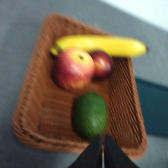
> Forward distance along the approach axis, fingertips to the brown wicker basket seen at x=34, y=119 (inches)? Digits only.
5.4
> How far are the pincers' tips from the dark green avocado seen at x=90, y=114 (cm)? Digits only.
15.5
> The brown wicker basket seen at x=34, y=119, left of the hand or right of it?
left
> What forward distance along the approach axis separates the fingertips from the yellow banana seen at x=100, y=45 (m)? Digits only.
0.287
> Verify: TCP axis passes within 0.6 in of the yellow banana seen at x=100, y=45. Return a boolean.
False
